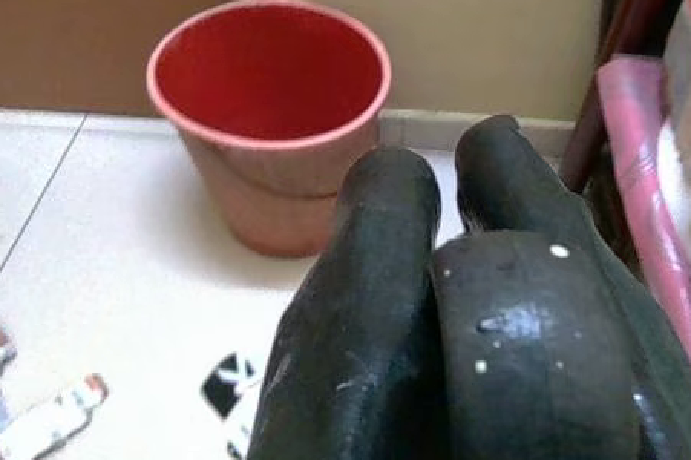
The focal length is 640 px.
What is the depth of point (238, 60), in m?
0.876
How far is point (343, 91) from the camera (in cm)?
87.0
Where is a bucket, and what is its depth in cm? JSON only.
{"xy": [273, 86], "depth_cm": 91.8}
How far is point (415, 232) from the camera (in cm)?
7.2
